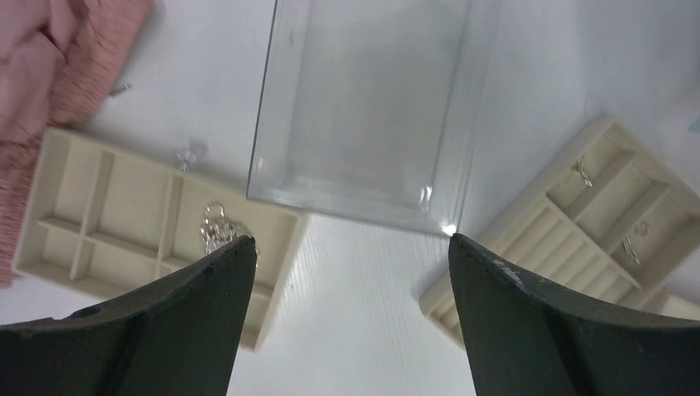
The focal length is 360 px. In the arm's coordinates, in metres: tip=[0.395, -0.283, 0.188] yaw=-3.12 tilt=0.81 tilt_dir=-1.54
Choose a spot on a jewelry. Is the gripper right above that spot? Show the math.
Jewelry: pixel (219, 230)
Going straight down, the gripper lands at: (354, 205)
Error right in the image ≈ -0.124 m
Error up in the image ≈ -0.023 m
Image right, in the arm's axes = (cos(yaw), sin(yaw)) = (cos(-3.12), sin(-3.12)) = (-1.000, -0.022)
Image up, in the arm's axes = (-sin(yaw), cos(yaw)) = (0.022, -1.000)
Move = error right × image right + error up × image up = -0.124 × (-1.000, -0.022) + (-0.023) × (0.022, -1.000) = (0.123, 0.026) m
New position = tip + move = (0.395, -0.283) + (0.123, 0.026) = (0.518, -0.257) m
Length of the move = √(0.123² + 0.026²) = 0.126 m
Lined up (within 0.02 m)? 0.126 ≥ 0.02, so no
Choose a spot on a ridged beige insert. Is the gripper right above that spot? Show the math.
Ridged beige insert: pixel (557, 234)
Going straight down, the gripper lands at: (354, 205)
Error right in the image ≈ 0.185 m
Error up in the image ≈ -0.028 m
Image right, in the arm's axes = (cos(yaw), sin(yaw)) = (cos(-3.12), sin(-3.12)) = (-1.000, -0.022)
Image up, in the arm's axes = (-sin(yaw), cos(yaw)) = (0.022, -1.000)
Move = error right × image right + error up × image up = 0.185 × (-1.000, -0.022) + (-0.028) × (0.022, -1.000) = (-0.186, 0.024) m
New position = tip + move = (0.395, -0.283) + (-0.186, 0.024) = (0.209, -0.259) m
Length of the move = √((-0.186)² + 0.024²) = 0.188 m
Lined up (within 0.02 m)? 0.188 ≥ 0.02, so no
